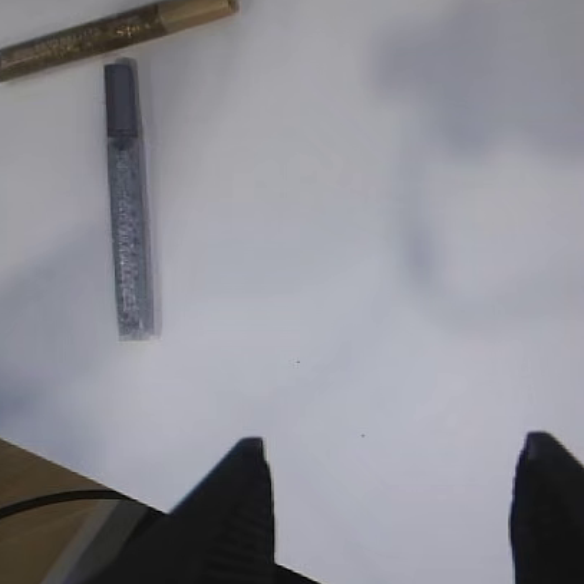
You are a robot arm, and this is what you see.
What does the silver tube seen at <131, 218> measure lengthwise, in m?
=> I'd say 0.133 m.
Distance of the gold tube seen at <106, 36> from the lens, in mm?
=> It's roughly 329 mm from the lens.
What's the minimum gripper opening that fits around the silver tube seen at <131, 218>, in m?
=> About 0.017 m across.
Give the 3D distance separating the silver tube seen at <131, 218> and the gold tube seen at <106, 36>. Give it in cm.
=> Straight line: 8.4 cm.
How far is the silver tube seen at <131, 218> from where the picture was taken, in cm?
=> It's about 34.0 cm away.
